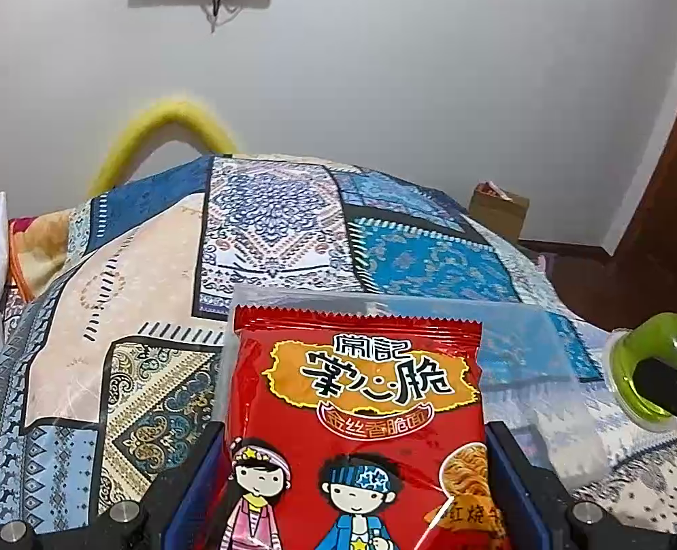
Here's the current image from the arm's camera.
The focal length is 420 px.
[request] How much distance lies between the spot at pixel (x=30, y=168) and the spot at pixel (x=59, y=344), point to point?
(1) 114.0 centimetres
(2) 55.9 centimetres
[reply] 1
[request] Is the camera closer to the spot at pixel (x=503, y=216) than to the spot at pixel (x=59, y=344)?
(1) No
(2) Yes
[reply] 1
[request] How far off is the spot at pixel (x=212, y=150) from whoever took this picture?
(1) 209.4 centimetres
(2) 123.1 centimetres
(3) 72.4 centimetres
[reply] 2
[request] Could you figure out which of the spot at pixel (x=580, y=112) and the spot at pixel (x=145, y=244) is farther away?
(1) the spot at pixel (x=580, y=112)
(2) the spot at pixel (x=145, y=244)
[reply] 1
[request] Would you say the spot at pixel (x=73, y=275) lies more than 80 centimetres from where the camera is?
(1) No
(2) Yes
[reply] 1
